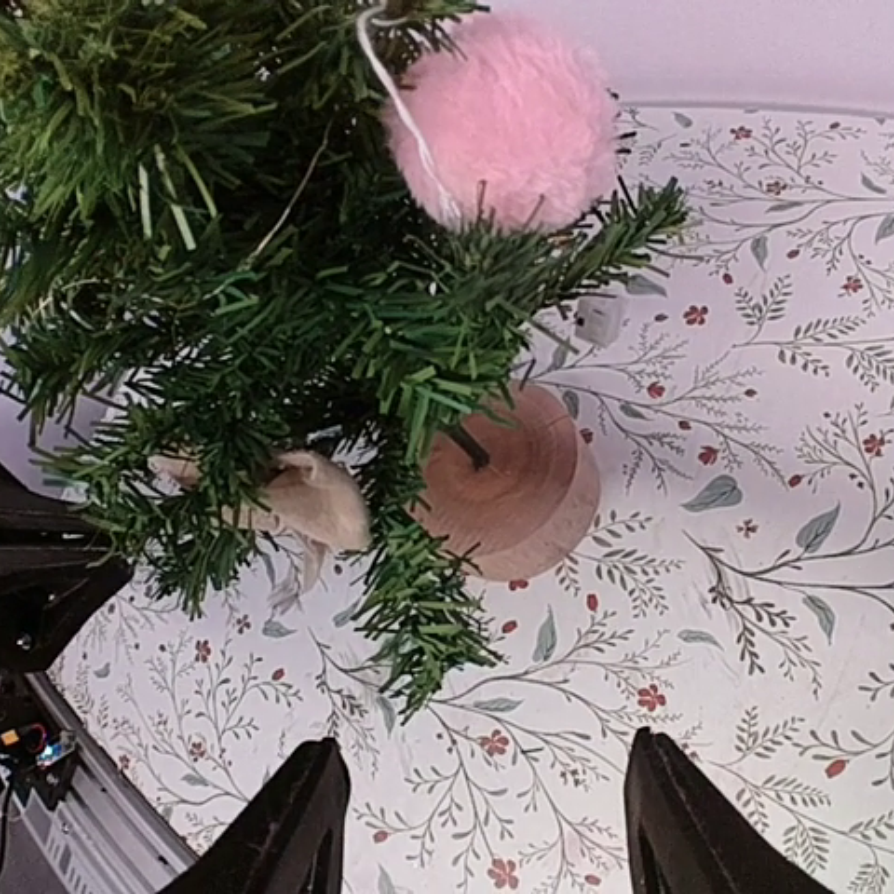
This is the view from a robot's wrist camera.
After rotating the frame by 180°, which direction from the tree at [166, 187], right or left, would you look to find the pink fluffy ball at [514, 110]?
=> left
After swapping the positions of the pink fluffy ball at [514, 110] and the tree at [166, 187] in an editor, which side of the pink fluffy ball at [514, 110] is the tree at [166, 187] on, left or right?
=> right
